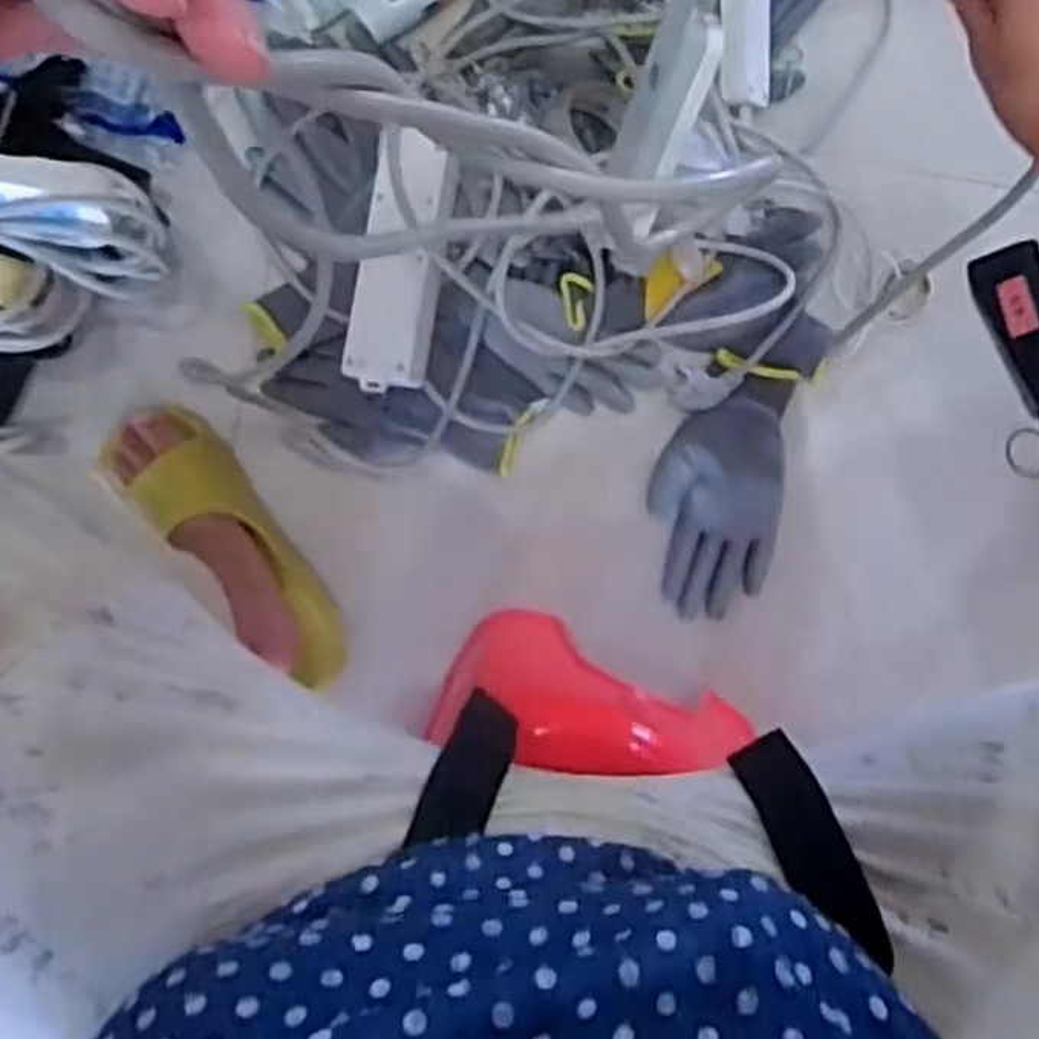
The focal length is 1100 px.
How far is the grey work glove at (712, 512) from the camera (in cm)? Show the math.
Edge pixels: (745, 379), (721, 618)
True span ≈ 19.0 cm
Span in the image = √((745 - 721)² + (618 - 379)²) = 240 px
Depth = focal length × true span / span in the image = 1100 × 19.0 / 240 = 87.1 cm
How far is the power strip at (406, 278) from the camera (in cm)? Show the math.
Edge pixels: (418, 132), (375, 392)
True span ≈ 20.0 cm
Span in the image = √((418 - 375)² + (392 - 132)²) = 264 px
Depth = focal length × true span / span in the image = 1100 × 20.0 / 264 = 83.3 cm
